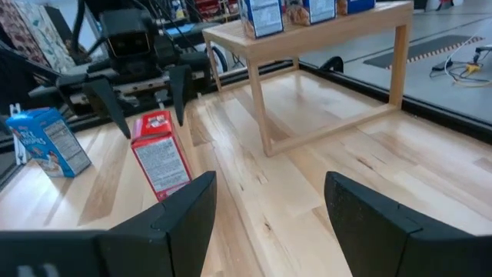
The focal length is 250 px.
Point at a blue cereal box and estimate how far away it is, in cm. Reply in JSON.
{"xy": [38, 126], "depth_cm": 41.1}
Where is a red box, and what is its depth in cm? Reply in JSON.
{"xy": [156, 149], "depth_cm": 25.6}
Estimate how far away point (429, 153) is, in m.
0.325
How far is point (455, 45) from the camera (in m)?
3.159
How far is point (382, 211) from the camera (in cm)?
6.8
